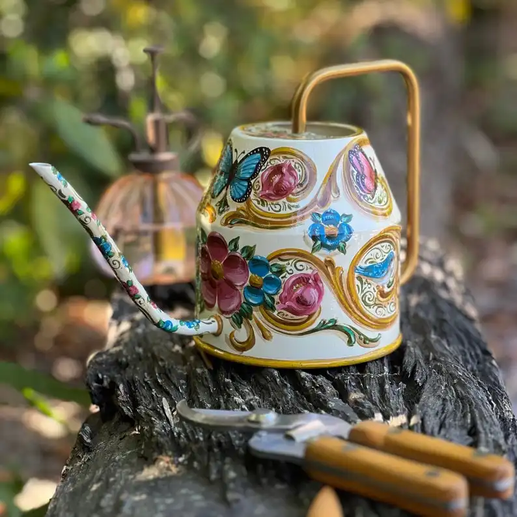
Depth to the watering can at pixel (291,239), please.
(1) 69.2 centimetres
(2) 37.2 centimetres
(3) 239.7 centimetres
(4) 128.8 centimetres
1
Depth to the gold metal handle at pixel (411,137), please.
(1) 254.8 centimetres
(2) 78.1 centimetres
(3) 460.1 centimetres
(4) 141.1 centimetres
2
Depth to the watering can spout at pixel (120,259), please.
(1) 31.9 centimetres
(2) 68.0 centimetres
2
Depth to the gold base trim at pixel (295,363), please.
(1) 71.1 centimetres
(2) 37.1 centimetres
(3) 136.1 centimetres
1
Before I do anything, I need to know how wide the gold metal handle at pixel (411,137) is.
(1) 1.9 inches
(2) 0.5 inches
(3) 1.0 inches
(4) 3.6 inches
4
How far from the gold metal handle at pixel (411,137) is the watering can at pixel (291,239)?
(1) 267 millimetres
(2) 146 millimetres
2
